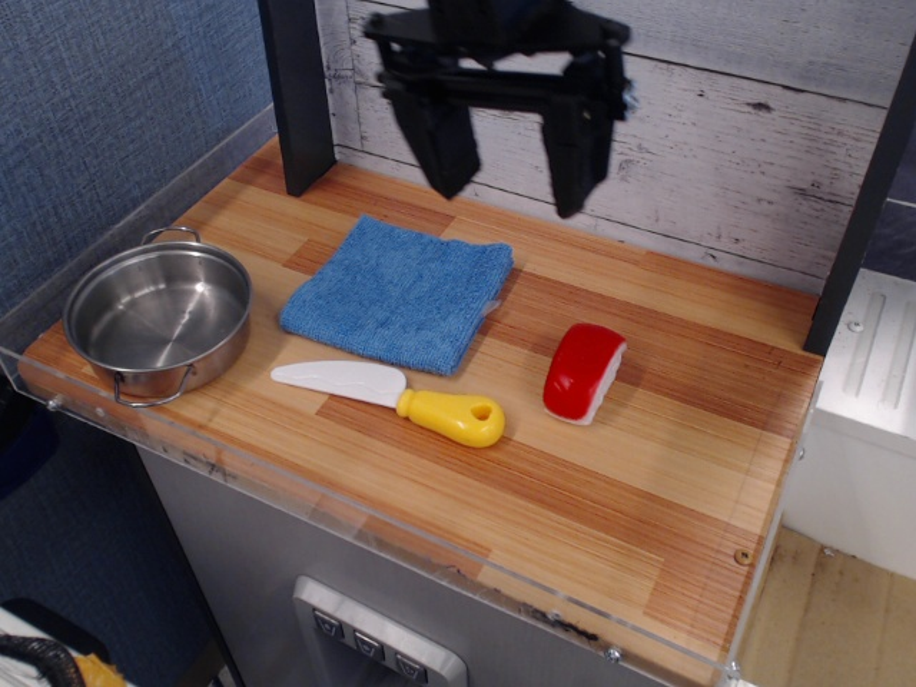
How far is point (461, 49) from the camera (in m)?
0.287
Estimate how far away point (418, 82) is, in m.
0.315
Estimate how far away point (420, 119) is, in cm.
31.8
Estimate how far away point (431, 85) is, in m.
0.317
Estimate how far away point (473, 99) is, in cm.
31.1
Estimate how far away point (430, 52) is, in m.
0.319
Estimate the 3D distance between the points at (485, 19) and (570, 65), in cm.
3.1
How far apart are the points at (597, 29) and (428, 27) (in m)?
0.063
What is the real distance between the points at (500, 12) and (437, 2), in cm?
2.3
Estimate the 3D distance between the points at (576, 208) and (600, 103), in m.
0.040
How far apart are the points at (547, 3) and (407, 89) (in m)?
0.057
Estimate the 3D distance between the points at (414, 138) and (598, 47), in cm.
8.5
